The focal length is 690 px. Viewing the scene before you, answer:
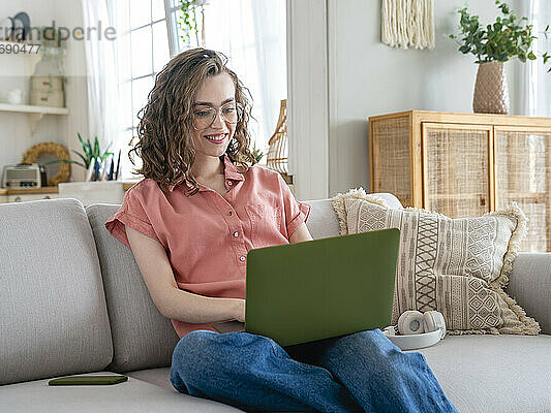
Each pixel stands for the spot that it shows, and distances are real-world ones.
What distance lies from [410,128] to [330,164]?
0.47 m

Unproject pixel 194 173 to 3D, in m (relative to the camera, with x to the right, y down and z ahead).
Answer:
(-0.20, -0.08, 1.74)

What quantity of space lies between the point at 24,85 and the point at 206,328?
477 centimetres

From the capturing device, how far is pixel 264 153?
403 cm

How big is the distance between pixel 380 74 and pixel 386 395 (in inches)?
102

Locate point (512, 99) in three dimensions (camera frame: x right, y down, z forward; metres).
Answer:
(1.35, -0.61, 3.95)

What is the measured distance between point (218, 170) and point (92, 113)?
400cm

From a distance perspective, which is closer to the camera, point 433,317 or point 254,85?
point 433,317

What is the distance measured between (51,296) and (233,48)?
2878mm

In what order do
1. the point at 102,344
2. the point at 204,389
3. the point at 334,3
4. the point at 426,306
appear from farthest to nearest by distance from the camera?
the point at 334,3
the point at 426,306
the point at 102,344
the point at 204,389

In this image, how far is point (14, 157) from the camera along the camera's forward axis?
18.6ft

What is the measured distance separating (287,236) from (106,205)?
18.6 inches

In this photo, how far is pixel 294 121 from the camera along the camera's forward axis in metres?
3.51

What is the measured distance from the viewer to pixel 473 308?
1830 mm

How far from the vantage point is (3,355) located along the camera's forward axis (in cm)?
143

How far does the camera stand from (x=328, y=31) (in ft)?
11.1

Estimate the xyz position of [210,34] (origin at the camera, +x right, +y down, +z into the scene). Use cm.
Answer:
(-41, -108, 436)

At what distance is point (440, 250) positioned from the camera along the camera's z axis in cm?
190

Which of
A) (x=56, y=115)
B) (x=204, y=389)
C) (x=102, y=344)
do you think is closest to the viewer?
(x=204, y=389)

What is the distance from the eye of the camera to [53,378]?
1501 millimetres

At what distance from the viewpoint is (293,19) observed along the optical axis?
350 centimetres

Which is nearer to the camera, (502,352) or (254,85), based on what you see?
(502,352)

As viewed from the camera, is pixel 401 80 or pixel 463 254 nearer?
pixel 463 254
